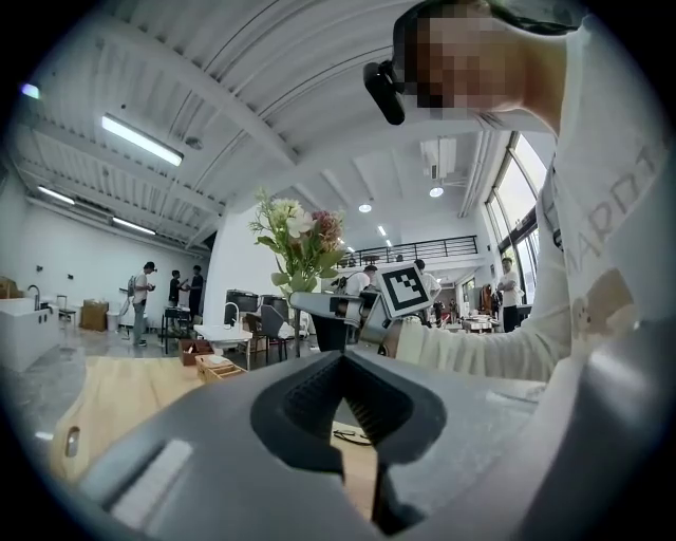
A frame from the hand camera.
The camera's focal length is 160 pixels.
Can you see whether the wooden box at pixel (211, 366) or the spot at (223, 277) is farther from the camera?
spot at (223, 277)
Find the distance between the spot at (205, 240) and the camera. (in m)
3.51
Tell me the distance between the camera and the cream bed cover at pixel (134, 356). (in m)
Not in frame
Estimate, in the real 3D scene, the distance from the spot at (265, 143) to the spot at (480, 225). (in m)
7.07
